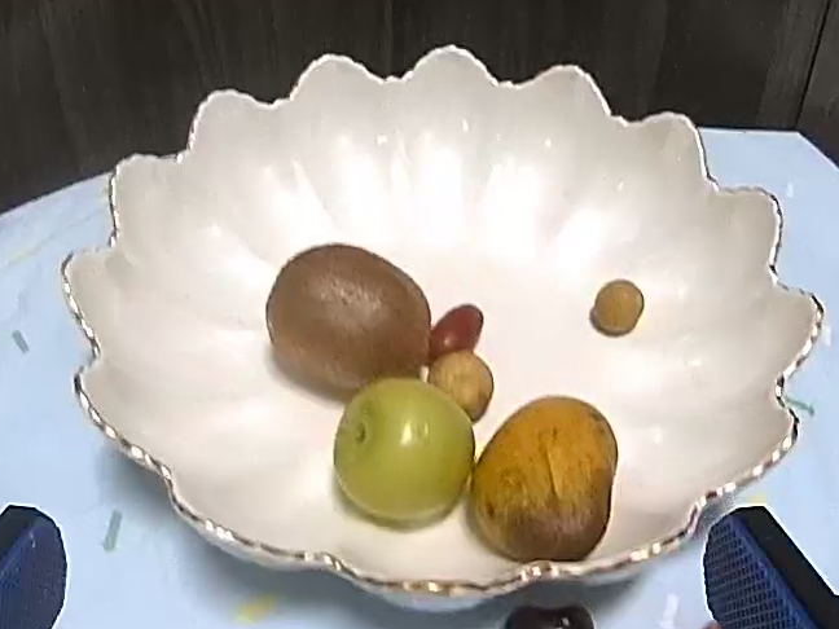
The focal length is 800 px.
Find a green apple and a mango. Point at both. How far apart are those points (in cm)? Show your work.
Green apple: pixel (404, 452), depth ≈ 25.1 cm
Mango: pixel (544, 478), depth ≈ 23.8 cm
Difference in the image plane ≈ 4.3 cm
Depth difference = 25.1 − 23.8 = 1.3 cm
Total distance = √(difference in the image plane² + depth difference²) = √(4.3² + 1.3²) = 4.5 cm
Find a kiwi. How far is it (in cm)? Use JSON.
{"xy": [346, 316], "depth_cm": 28.9}
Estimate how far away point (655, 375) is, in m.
0.318
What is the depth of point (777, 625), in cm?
8.3
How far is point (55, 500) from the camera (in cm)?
28.0
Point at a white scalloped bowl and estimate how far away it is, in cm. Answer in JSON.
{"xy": [266, 238], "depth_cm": 36.6}
